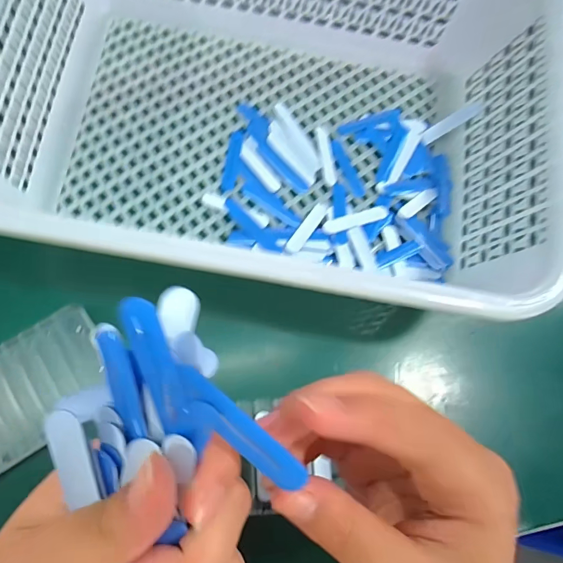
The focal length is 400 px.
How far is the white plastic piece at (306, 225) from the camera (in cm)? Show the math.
Edges: (325, 204), (289, 252)
Actual size ≈ 4.4 cm
Size in pixels = √((325 − 289)² + (252 − 204)²) = 60 px
Distance = focal length × actual size ÷ size in pixels = 400 × 4.4 ÷ 60 = 29.3 cm
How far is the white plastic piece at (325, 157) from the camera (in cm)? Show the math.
Edges: (320, 126), (331, 186)
Actual size ≈ 4.7 cm
Size in pixels = √((331 − 320)² + (186 − 126)²) = 61 px
Distance = focal length × actual size ÷ size in pixels = 400 × 4.7 ÷ 61 = 30.8 cm
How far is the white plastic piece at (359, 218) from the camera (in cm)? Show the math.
Edges: (323, 230), (387, 210)
Actual size ≈ 5.0 cm
Size in pixels = √((387 − 323)² + (230 − 210)²) = 67 px
Distance = focal length × actual size ÷ size in pixels = 400 × 5.0 ÷ 67 = 29.9 cm
